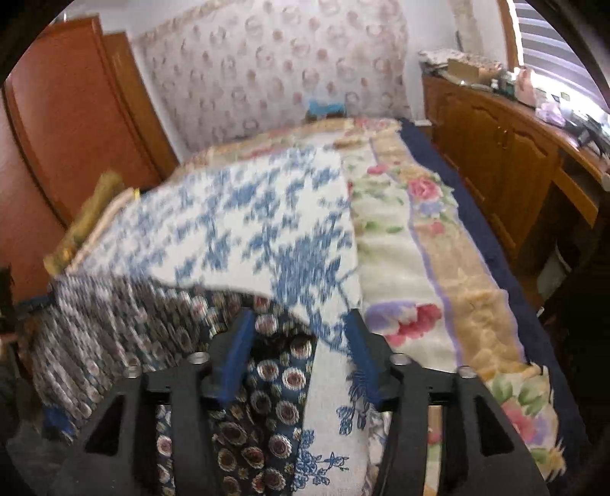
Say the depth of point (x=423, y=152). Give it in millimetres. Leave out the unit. 856
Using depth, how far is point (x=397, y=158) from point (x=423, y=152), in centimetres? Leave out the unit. 15.4
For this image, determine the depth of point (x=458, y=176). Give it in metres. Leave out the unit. 0.689
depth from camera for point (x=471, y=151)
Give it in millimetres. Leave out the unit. 1083
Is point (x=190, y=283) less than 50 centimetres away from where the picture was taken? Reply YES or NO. YES
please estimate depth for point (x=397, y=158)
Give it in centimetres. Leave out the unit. 84.0
